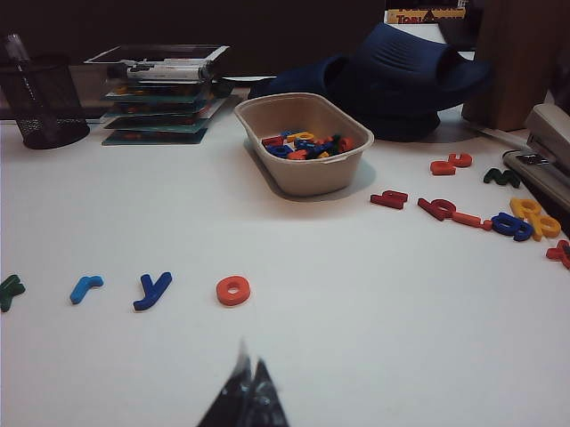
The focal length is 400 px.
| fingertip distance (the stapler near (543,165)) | 0.415 metres |
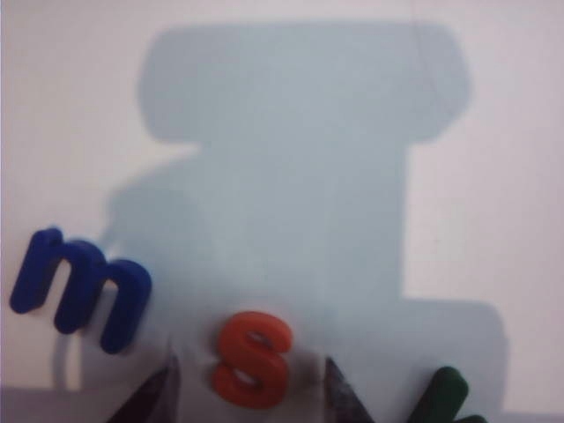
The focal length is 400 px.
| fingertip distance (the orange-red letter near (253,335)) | 0.010 metres |
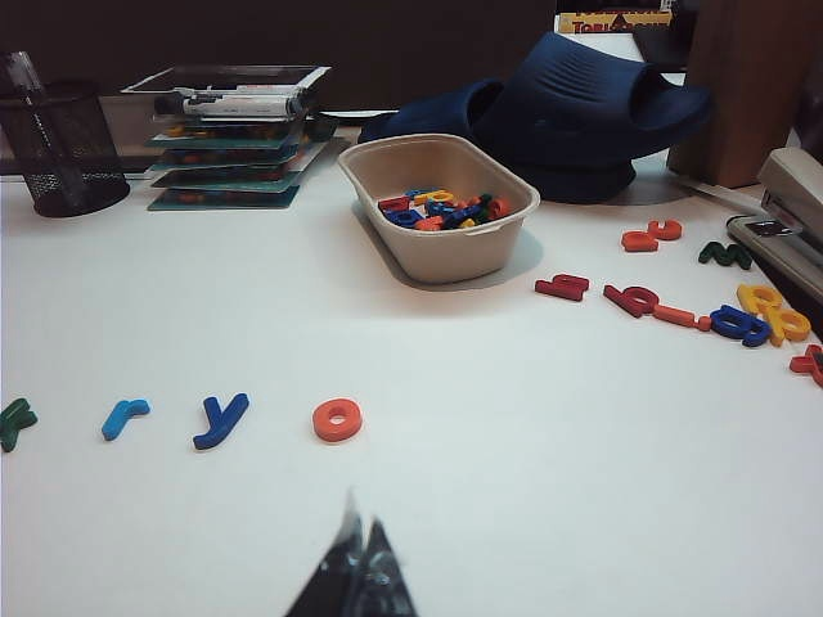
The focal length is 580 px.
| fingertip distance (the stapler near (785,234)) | 0.419 metres |
